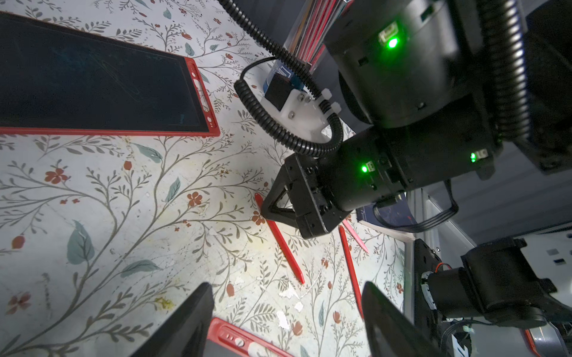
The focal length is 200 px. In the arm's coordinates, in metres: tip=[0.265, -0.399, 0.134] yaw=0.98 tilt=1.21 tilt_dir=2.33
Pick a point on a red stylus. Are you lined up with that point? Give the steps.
Red stylus: at (296, 270)
Going straight down, the gripper lands at: (220, 319)
Gap right in the picture ~ 0.081 m
Gap up in the picture ~ 0.048 m
Picture right, in the arm's axes = (cos(yaw), sin(yaw)) = (cos(0.98), sin(0.98)) = (0.557, 0.830)
Picture up, in the arm's axes = (-sin(yaw), cos(yaw)) = (-0.830, 0.557)
Move = gap right * picture right + gap up * picture up = 0.081 * (0.557, 0.830) + 0.048 * (-0.830, 0.557) = (0.005, 0.094) m
Target = tip + move = (0.265, -0.399) + (0.005, 0.094) = (0.270, -0.305) m
Distance to move = sqrt(0.005**2 + 0.094**2) = 0.094 m
Lined up (within 0.02 m)? 0.094 >= 0.02, so no
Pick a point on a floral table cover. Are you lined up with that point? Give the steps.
Floral table cover: at (132, 218)
Going straight down, the gripper lands at: (220, 319)
Gap right in the picture ~ -0.092 m
Gap up in the picture ~ 0.065 m
Picture right, in the arm's axes = (cos(yaw), sin(yaw)) = (cos(0.98), sin(0.98)) = (0.557, 0.830)
Picture up, in the arm's axes = (-sin(yaw), cos(yaw)) = (-0.830, 0.557)
Move = gap right * picture right + gap up * picture up = -0.092 * (0.557, 0.830) + 0.065 * (-0.830, 0.557) = (-0.105, -0.040) m
Target = tip + move = (0.265, -0.399) + (-0.105, -0.040) = (0.160, -0.439) m
Distance to move = sqrt((-0.105)**2 + (-0.040)**2) = 0.112 m
Lined up (within 0.02 m)? 0.112 >= 0.02, so no
